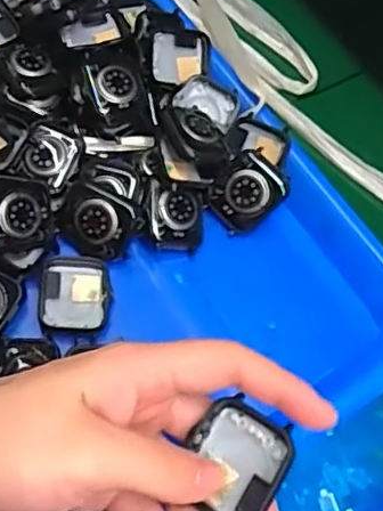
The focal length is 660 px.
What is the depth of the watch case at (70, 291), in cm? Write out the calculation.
Edge pixels: (73, 257), (73, 333)
Real size ≈ 4.2 cm
Apparent size = 333 - 257 = 76 px
Distance = focal length × real size / apparent size = 660 × 4.2 / 76 = 36.5 cm
